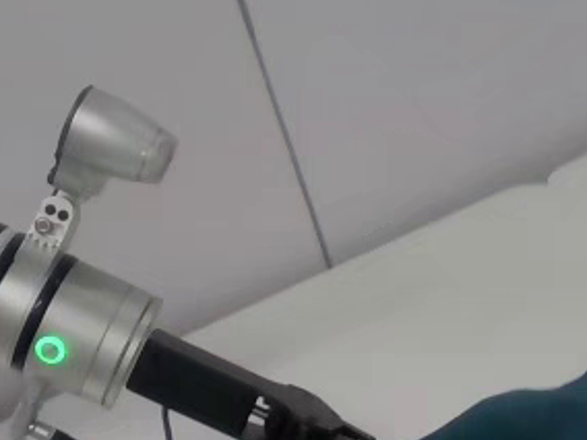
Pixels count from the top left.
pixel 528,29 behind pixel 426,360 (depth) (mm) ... 205
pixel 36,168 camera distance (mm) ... 848
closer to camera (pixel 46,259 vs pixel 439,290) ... pixel 46,259
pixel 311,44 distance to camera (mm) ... 886
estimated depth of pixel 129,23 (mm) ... 843
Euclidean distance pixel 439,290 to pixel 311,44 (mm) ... 202
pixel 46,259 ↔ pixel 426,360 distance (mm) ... 273
